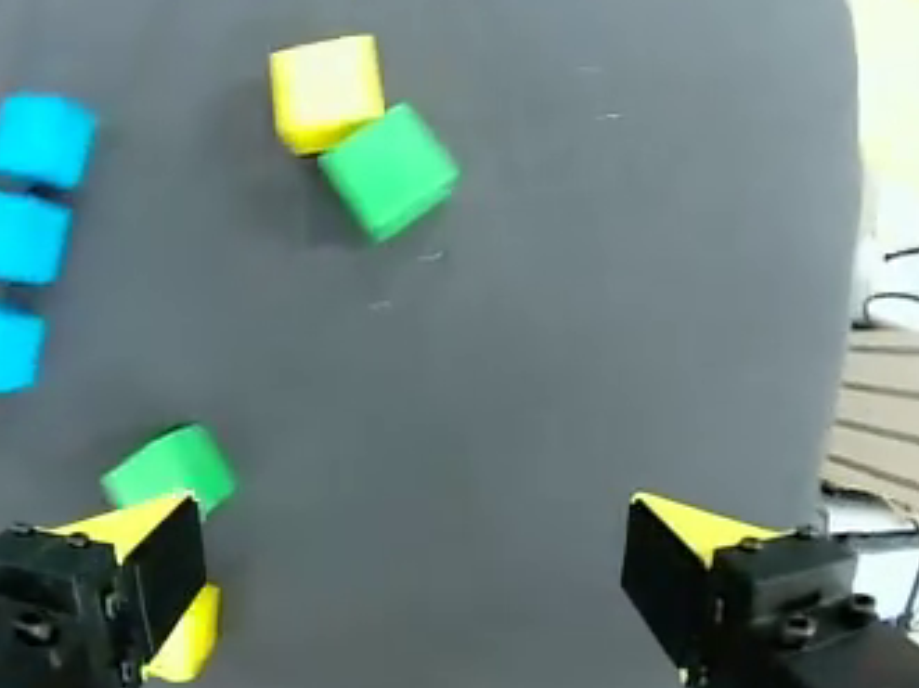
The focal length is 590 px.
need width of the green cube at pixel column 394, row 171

3.5 cm

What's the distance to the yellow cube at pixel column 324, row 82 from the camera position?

18.4 cm

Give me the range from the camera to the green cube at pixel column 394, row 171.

18.1 cm

